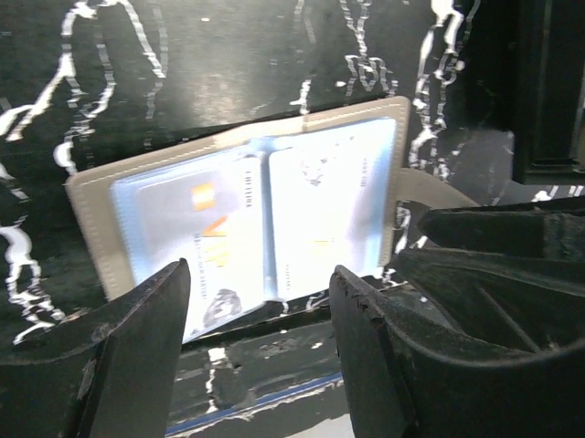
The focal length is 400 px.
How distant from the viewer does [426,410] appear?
62mm

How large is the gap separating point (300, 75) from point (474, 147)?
13.2cm

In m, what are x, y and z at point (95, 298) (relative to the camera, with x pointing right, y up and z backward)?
(-0.093, -0.038, -0.178)

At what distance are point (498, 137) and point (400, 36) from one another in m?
0.107

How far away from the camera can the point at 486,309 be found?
6.54 inches

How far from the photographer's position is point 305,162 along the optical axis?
0.596 feet

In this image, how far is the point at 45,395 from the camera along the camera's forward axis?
0.050 metres

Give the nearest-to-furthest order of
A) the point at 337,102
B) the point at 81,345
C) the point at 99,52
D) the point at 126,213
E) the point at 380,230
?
the point at 81,345 → the point at 99,52 → the point at 126,213 → the point at 337,102 → the point at 380,230

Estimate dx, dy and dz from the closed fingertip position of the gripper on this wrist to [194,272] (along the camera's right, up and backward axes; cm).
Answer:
(-3.4, -0.7, -3.9)

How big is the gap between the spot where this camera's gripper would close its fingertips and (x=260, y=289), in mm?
67

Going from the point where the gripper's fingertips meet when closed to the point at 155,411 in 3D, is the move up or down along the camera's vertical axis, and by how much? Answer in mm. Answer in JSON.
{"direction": "down", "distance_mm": 32}

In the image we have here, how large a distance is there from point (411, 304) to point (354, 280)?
0.201 metres

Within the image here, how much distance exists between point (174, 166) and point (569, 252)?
174mm

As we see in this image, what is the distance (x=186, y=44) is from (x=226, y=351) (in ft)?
0.577

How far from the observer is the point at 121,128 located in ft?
0.486

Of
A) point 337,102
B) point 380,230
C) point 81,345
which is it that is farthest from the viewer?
point 380,230

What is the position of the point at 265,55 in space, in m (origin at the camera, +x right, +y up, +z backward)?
(-0.011, 0.067, -0.161)

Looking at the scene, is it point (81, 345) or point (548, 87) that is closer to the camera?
point (81, 345)

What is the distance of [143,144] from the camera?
15.5 centimetres

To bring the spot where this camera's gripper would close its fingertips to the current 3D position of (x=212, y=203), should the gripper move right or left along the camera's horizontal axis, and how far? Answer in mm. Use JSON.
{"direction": "left", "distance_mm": 22}

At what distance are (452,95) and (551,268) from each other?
0.362 ft

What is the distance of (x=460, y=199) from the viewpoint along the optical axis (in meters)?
0.240

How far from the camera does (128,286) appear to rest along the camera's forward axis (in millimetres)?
179

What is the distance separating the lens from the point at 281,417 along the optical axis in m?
0.298

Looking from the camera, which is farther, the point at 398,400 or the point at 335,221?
the point at 335,221

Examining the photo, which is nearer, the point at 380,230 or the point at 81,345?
the point at 81,345

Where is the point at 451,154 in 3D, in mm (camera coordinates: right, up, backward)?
(93, 38, -241)
